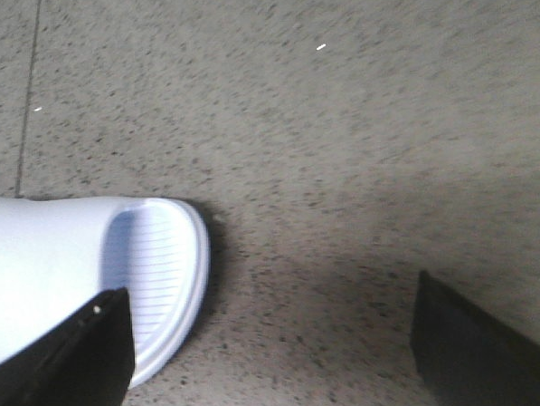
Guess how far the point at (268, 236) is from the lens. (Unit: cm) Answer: Around 25.4 centimeters.
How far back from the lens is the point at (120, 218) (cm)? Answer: Around 22.7 centimeters.
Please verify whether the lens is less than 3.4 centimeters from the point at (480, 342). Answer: No.
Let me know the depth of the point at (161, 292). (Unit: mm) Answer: Around 224 millimeters.
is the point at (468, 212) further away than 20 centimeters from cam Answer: Yes.
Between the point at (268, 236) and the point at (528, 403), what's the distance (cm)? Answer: Around 18.9 centimeters.
